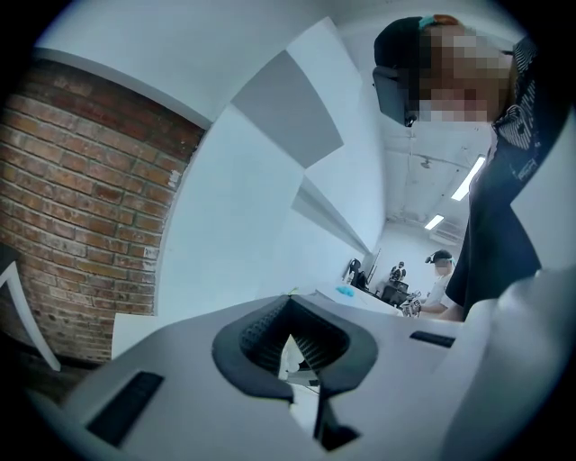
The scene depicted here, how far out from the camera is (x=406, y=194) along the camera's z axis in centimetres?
254.6

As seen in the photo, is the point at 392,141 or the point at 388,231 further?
the point at 388,231

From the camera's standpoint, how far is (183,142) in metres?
0.349

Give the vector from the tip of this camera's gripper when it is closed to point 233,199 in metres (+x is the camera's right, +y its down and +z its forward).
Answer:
(-0.179, -0.146, 0.292)

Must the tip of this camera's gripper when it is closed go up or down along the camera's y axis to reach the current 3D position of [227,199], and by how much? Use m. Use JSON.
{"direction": "up", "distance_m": 0.143}

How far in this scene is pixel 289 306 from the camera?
0.327 ft

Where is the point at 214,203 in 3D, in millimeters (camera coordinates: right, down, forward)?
(-214, -76, 364)

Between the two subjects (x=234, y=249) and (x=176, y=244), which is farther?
(x=234, y=249)

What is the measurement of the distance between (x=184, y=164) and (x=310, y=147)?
0.459 metres

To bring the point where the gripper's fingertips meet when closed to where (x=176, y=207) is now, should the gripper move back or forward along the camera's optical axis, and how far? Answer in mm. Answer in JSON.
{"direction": "forward", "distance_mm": 184}

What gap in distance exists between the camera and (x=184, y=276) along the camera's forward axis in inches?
14.00

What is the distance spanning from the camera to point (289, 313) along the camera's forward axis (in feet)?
0.322

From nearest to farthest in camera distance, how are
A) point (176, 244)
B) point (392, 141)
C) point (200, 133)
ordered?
point (176, 244) < point (200, 133) < point (392, 141)

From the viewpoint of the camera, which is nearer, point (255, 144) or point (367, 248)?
point (255, 144)

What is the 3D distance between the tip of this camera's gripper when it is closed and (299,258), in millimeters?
993

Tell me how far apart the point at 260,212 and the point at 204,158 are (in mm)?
253

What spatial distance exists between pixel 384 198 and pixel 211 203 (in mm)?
3374

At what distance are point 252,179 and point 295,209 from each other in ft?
1.554

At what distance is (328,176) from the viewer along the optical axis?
0.784 meters

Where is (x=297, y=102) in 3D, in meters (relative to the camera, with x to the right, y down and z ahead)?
(0.027, -0.372, 0.312)

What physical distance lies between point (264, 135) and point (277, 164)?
4.42 inches

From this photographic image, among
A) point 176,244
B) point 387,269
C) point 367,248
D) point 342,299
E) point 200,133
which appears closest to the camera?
point 176,244

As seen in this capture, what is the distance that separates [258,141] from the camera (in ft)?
1.276

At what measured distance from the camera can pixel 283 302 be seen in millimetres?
98

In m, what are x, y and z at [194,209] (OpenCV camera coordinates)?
(-0.257, -0.054, 0.329)

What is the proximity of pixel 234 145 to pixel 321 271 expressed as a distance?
148.2 cm

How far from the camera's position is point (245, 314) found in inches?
3.02
